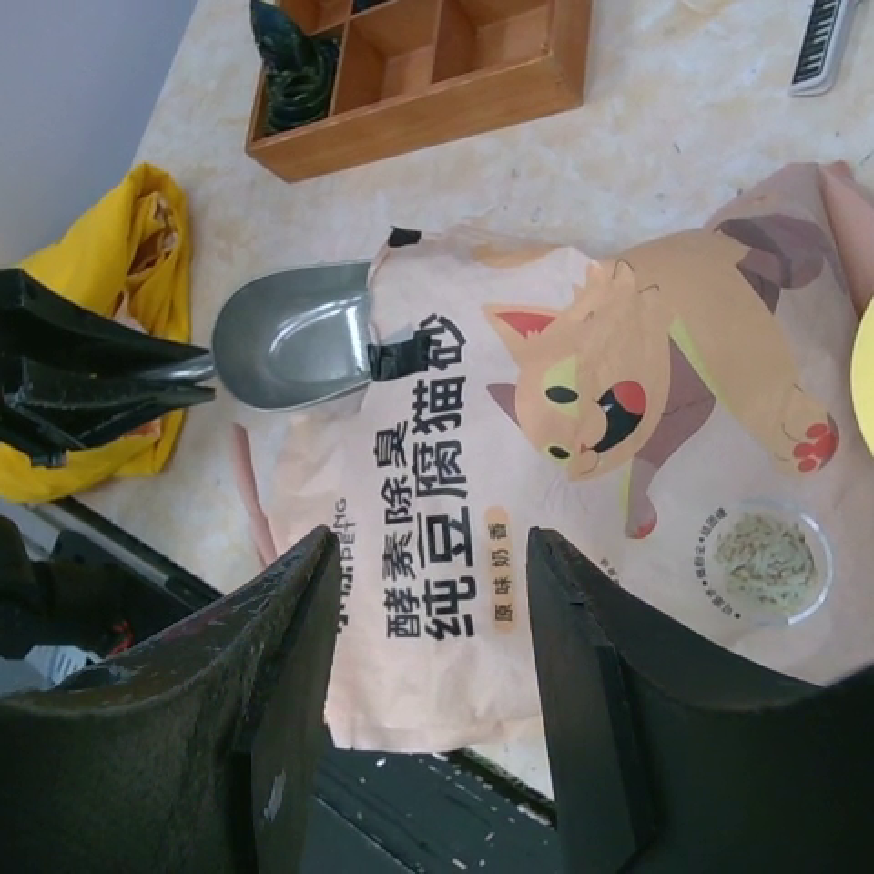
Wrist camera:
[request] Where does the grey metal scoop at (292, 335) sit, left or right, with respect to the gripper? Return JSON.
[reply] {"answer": "left"}
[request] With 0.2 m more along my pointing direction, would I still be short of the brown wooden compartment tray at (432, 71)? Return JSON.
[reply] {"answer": true}
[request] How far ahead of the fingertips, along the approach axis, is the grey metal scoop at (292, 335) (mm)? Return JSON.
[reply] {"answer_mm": 229}
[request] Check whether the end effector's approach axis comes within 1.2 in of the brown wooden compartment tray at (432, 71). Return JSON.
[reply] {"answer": false}
